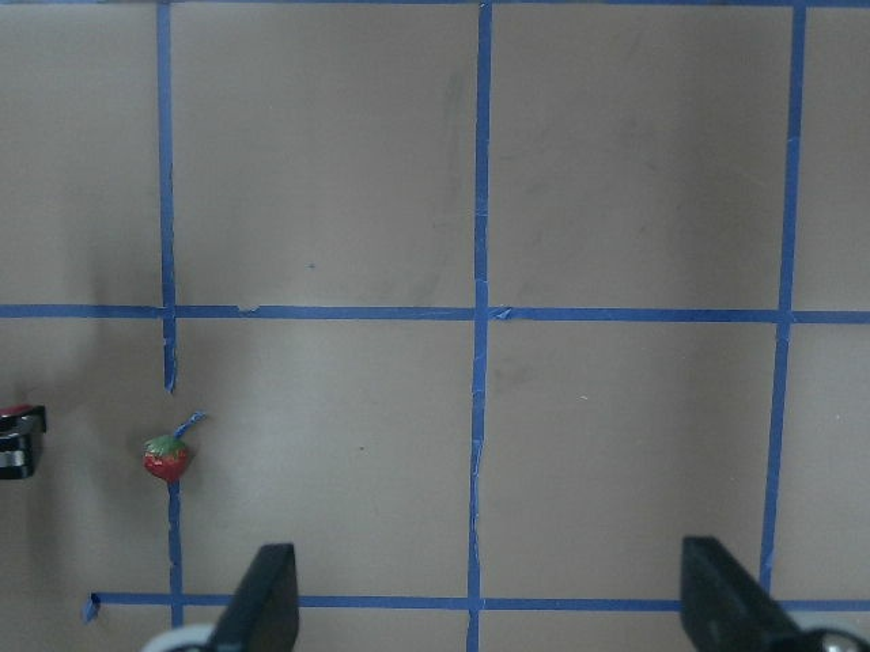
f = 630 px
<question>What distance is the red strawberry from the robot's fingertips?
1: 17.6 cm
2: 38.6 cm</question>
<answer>2</answer>
